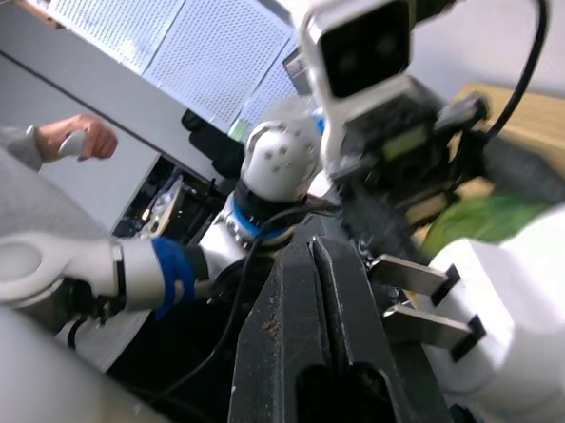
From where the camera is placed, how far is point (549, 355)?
84mm

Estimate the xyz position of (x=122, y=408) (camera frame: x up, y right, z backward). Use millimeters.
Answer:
(-131, -107, -244)

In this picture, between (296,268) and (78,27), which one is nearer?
(296,268)

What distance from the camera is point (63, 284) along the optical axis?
27.1 cm

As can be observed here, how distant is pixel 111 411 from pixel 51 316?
0.09 meters

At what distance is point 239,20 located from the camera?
116.8cm

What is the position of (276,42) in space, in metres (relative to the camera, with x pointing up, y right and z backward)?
(0.555, -0.020, -1.208)

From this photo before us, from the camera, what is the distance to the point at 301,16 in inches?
5.62

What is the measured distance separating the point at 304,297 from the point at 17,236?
291 mm

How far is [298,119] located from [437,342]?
7.99 inches

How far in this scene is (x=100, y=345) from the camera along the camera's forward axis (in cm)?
64.2

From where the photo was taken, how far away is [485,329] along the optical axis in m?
0.08

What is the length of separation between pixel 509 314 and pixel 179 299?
0.937ft

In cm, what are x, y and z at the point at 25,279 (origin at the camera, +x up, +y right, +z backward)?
(-4.8, -18.1, -25.8)

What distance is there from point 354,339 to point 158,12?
4.352 feet

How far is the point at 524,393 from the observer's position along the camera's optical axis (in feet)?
0.29

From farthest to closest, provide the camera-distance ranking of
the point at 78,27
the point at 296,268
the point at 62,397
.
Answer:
the point at 78,27
the point at 62,397
the point at 296,268

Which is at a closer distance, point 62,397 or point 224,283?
point 62,397

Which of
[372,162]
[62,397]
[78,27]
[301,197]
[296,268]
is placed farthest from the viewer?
[78,27]

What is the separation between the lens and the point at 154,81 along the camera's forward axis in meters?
1.29

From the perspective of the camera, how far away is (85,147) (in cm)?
84.0

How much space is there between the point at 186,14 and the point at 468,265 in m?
1.28

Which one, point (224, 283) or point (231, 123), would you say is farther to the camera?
point (231, 123)
